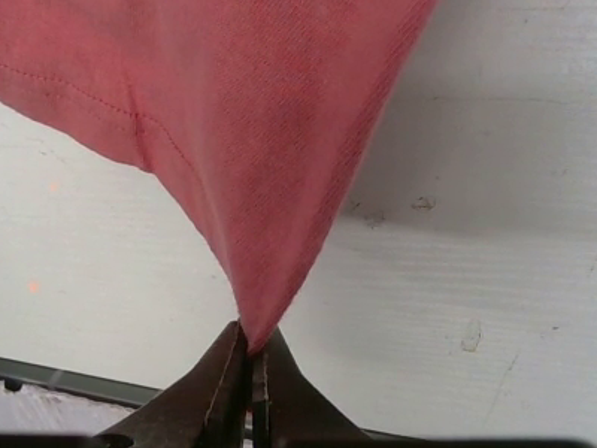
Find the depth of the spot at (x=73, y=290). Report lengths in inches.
Roughly 9 inches from the viewpoint.
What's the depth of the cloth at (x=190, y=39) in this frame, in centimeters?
The camera is 13 centimeters from the cloth at (x=190, y=39).
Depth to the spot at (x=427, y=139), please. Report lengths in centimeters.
16 centimeters.
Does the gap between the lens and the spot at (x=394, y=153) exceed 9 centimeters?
Yes
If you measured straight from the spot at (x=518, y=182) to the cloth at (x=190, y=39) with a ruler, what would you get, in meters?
Around 0.09 meters.
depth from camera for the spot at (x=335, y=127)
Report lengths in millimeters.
Around 132 millimeters.
